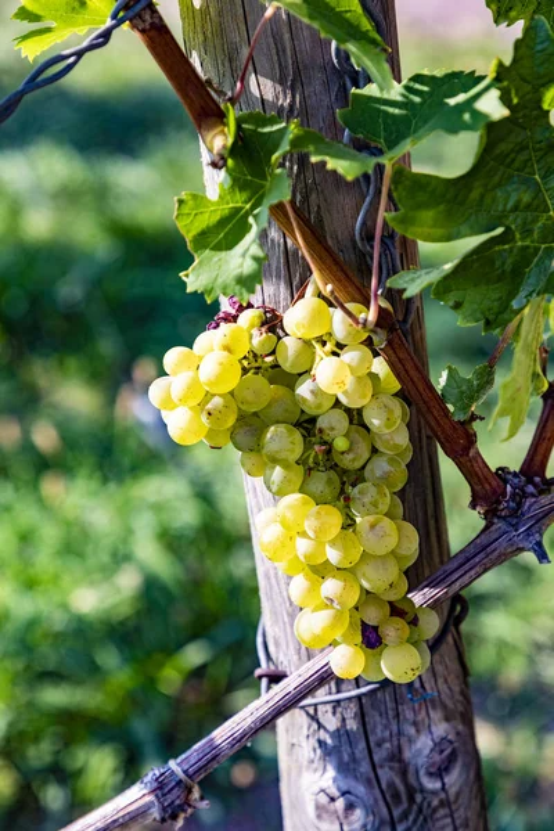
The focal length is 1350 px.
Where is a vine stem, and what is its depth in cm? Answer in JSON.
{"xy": [378, 248], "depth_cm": 54.1}
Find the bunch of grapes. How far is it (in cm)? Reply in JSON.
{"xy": [316, 471], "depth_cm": 57.9}
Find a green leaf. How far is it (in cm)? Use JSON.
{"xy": [236, 208], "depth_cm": 53.2}
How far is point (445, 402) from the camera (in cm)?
59.4
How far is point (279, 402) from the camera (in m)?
0.58
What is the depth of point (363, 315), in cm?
54.9
